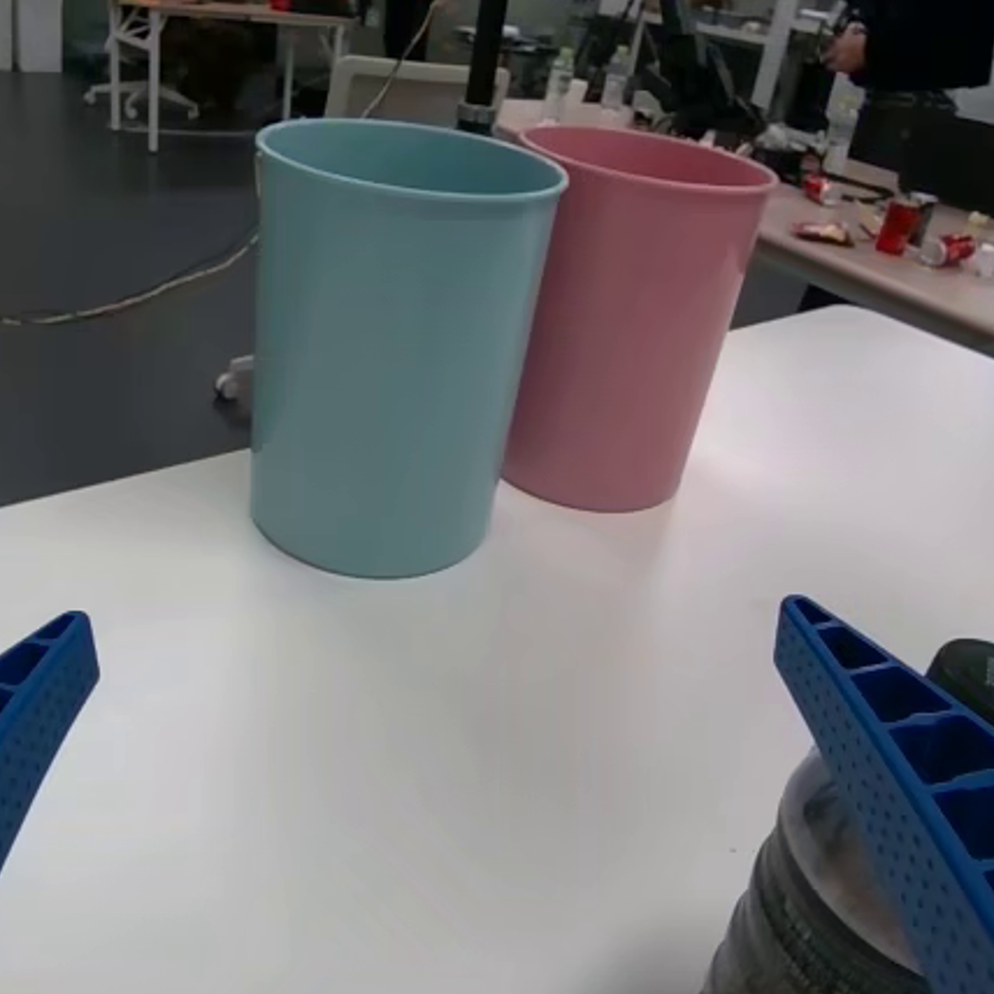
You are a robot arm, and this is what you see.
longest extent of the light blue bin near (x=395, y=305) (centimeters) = 26.6
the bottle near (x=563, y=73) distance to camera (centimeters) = 264.7
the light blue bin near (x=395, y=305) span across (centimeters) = 14.3
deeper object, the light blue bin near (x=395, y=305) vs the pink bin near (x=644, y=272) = pink bin
